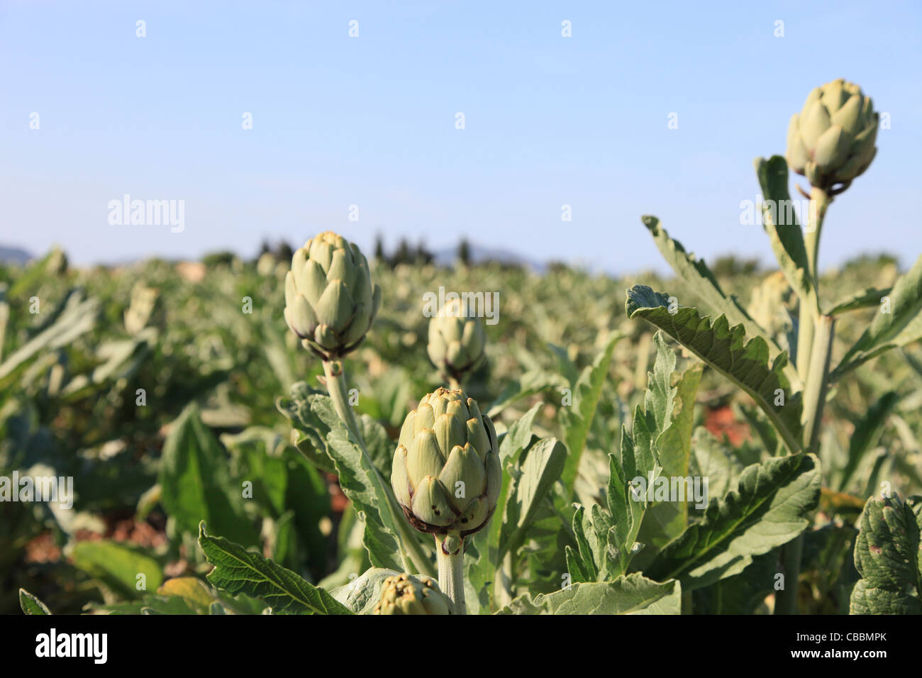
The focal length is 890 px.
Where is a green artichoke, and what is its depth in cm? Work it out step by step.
Position in the image: (446, 466)
Edges: (446, 388), (448, 532)
Apparent size = √((448 - 446)² + (532 - 388)²) = 144 px
Physical size ≈ 9.6 cm
Distance from the camera = focal length · physical size / apparent size = 890 · 9.6 / 144 = 59.3 cm
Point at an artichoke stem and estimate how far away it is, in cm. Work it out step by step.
Position in the image: (355, 432)
Edges: (323, 362), (425, 574)
Apparent size = √((425 - 323)² + (574 - 362)²) = 235 px
Physical size ≈ 19.9 cm
Distance from the camera = focal length · physical size / apparent size = 890 · 19.9 / 235 = 75.4 cm
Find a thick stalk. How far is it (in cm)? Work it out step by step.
Position in the image: (811, 445)
Edges: (786, 612), (827, 315)
Apparent size = √((827 - 786)² + (612 - 315)²) = 300 px
Physical size ≈ 26.2 cm
Distance from the camera = focal length · physical size / apparent size = 890 · 26.2 / 300 = 77.7 cm
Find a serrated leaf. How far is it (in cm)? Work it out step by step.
Position in the image: (606, 598)
Edges: (501, 613), (679, 594)
Apparent size = √((679 - 501)² + (613 - 594)²) = 179 px
Physical size ≈ 12.3 cm
Distance from the camera = focal length · physical size / apparent size = 890 · 12.3 / 179 = 61.2 cm
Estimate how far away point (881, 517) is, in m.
0.654
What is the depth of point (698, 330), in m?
0.661
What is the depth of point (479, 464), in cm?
59.4
